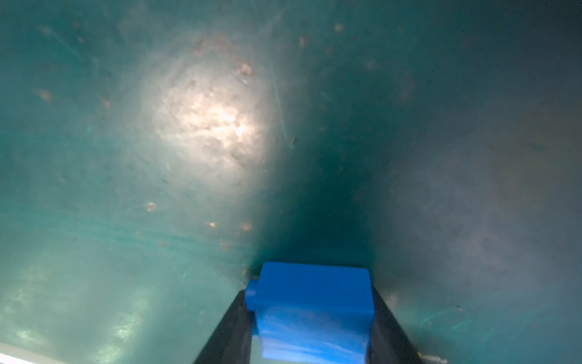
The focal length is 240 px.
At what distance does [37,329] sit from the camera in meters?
0.142

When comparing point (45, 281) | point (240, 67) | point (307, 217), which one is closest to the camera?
point (240, 67)

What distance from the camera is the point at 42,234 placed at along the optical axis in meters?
0.102

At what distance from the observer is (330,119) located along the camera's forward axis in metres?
0.065

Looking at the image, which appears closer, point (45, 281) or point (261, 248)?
point (261, 248)

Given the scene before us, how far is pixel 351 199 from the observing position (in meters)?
0.077

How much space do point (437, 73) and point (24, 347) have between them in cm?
24.2

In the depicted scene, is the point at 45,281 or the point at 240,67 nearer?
the point at 240,67

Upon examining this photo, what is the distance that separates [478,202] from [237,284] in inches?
3.58

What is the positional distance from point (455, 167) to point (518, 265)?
1.82 inches

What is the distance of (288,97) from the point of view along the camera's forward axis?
2.50 inches

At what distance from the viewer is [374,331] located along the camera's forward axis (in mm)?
79

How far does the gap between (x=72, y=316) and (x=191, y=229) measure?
0.096 metres

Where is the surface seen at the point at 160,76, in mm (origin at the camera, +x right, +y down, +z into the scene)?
(-34, -26, 65)

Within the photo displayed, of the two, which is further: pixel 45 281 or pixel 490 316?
pixel 45 281

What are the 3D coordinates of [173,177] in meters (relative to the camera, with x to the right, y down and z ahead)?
(-0.038, -0.002, 0.081)

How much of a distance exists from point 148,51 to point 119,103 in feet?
0.059

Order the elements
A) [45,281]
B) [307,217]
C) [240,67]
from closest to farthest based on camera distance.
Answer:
[240,67], [307,217], [45,281]

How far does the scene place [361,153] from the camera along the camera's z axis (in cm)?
6.9

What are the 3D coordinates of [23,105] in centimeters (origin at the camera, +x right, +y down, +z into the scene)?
(-7.9, -2.1, 7.4)

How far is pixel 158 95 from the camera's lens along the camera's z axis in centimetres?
6.7

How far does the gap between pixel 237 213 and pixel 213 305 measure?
53mm

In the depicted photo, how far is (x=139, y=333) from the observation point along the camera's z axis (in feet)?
0.436
